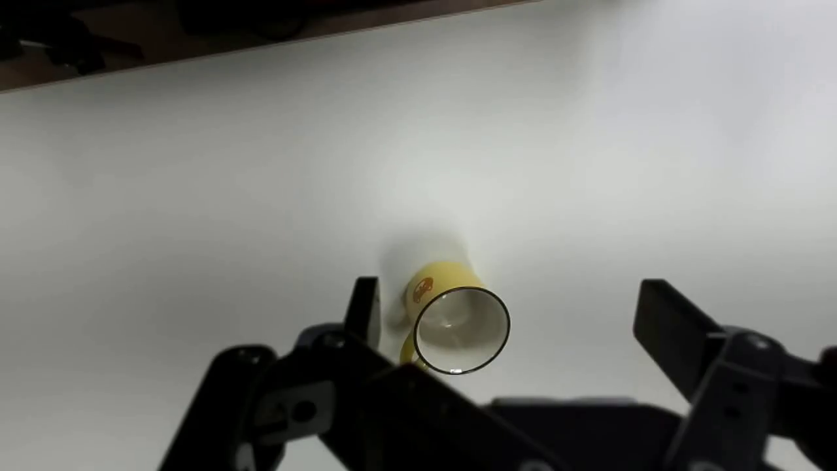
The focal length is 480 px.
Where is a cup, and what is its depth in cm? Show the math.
Pixel: (458, 313)
Endpoints: (452, 374), (460, 263)
Span in the image = sqrt((460 - 452)^2 + (374 - 263)^2) = 111 px
True span ≈ 11.4 cm
Depth = focal length * true span / span in the image = 480 * 11.4 / 111 = 49.3 cm
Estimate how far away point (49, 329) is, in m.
0.474
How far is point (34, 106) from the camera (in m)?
0.416
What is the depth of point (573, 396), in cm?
63.1
